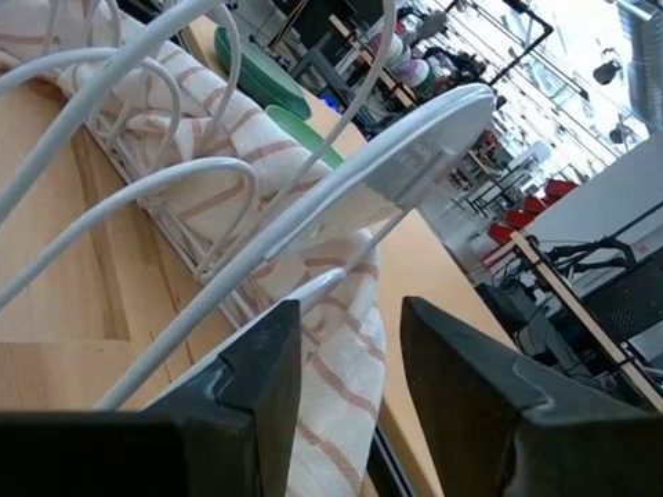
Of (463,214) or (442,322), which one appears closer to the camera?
(442,322)

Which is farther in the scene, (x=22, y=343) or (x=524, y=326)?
(x=524, y=326)

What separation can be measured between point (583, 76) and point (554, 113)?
0.41m

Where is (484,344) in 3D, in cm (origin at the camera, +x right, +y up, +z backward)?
(2.6, -1.7, -8.0)

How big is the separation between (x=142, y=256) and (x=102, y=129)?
0.374 ft

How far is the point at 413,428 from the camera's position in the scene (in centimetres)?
46.6

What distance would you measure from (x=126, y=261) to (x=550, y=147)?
5003 mm

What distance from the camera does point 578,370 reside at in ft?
8.95

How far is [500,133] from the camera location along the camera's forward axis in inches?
186.49

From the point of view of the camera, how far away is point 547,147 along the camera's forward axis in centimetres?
463.0

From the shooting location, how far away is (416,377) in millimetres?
96

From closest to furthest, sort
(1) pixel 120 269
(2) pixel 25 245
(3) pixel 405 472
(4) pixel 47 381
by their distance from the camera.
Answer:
1. (4) pixel 47 381
2. (2) pixel 25 245
3. (1) pixel 120 269
4. (3) pixel 405 472

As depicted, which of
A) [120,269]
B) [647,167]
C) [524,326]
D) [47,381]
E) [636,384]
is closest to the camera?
[47,381]

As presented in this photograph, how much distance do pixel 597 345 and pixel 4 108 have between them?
2812mm

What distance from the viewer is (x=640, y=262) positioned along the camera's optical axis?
2.47 metres

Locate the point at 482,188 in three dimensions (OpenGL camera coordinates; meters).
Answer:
(1.578, 0.634, -4.840)

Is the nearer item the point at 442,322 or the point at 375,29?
the point at 442,322

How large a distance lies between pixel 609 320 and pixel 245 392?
9.295 feet

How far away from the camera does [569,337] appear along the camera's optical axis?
272.4 centimetres

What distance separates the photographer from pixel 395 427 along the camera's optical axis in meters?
0.45

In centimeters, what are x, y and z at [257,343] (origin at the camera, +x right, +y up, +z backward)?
(-1.3, -1.7, -7.9)

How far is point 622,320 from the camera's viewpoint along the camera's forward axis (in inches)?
95.39

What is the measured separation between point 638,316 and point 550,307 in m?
0.49
